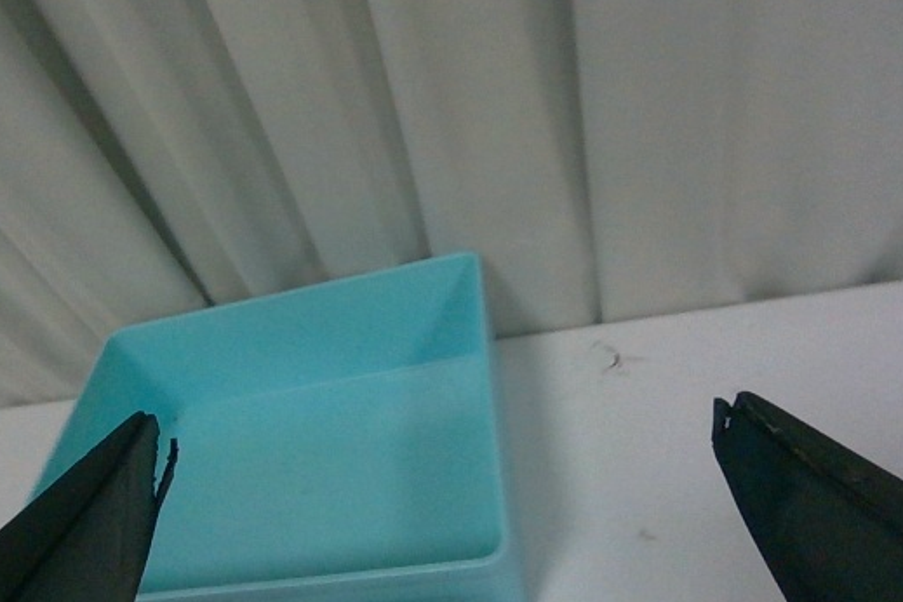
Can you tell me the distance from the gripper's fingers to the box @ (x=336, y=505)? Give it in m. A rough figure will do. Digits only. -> 0.42
